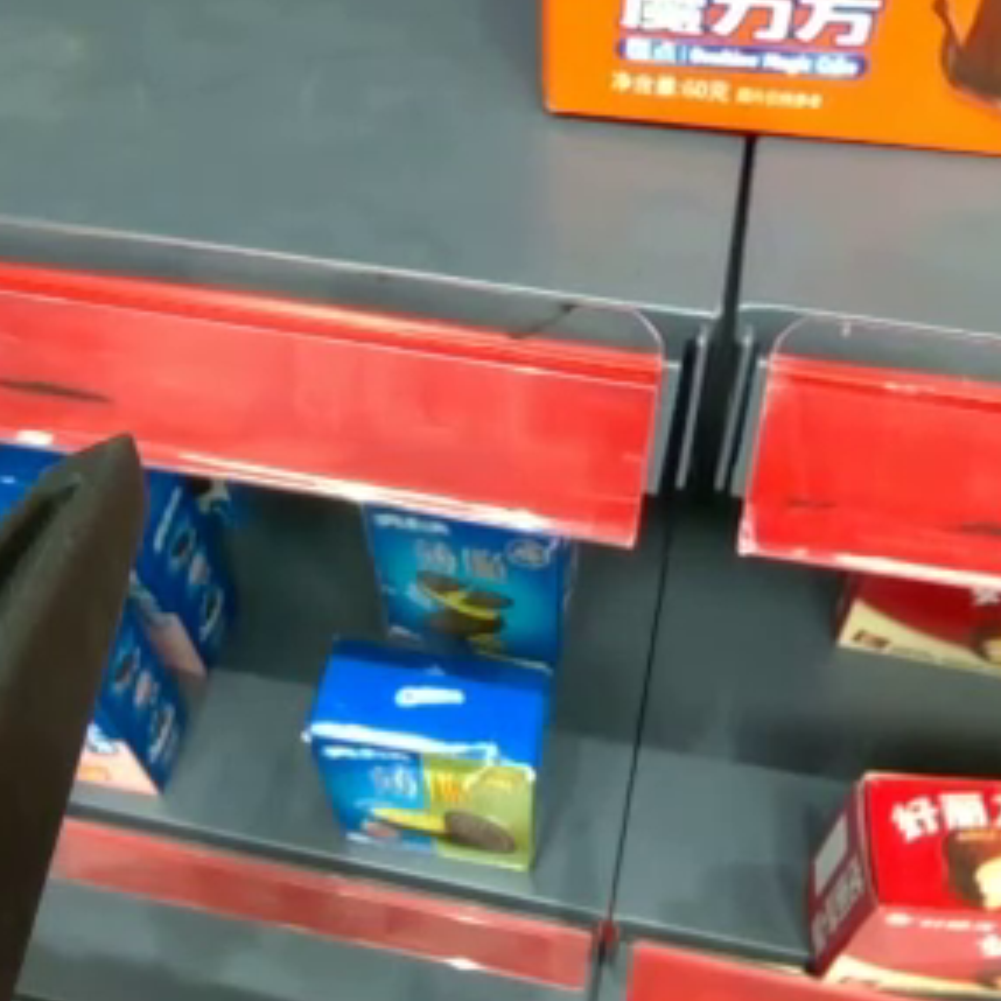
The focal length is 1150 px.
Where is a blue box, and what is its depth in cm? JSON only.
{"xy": [428, 743], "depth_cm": 47.6}
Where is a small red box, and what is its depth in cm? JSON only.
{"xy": [988, 883], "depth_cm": 45.1}
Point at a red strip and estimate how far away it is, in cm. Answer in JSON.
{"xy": [96, 341], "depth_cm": 23.9}
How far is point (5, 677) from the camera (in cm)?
8.9
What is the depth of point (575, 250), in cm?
22.7
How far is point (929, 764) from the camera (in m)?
0.586
